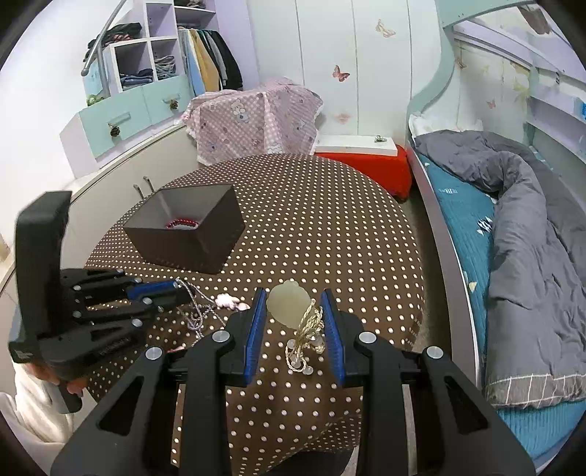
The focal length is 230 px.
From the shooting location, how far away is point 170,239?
0.22 meters

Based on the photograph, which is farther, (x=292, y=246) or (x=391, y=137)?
(x=391, y=137)

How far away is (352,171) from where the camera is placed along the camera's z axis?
1.291 ft

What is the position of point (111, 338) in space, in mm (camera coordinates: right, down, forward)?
(-107, 59, 93)

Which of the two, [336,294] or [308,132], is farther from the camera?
[308,132]

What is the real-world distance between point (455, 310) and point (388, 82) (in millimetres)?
1471

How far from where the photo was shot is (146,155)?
0.81 metres

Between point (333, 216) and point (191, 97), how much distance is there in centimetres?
128.5

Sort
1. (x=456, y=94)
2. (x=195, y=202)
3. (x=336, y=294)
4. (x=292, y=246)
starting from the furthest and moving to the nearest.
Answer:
(x=456, y=94), (x=195, y=202), (x=292, y=246), (x=336, y=294)

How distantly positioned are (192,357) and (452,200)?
3.248 ft

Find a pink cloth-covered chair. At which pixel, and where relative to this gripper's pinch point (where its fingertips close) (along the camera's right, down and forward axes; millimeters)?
(253, 117), offset (-183, -612, 825)

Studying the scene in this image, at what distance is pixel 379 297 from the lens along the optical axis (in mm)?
200

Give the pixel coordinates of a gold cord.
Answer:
(299, 348)

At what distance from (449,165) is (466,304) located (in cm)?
77.6

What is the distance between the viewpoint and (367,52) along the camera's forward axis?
3.556ft

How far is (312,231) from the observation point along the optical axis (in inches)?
11.19

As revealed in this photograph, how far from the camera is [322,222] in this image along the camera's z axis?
0.29 meters

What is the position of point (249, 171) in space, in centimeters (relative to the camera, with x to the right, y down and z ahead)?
(-8.8, -14.0, 45.1)

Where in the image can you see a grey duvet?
[531,234]

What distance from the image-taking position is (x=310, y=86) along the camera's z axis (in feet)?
4.49
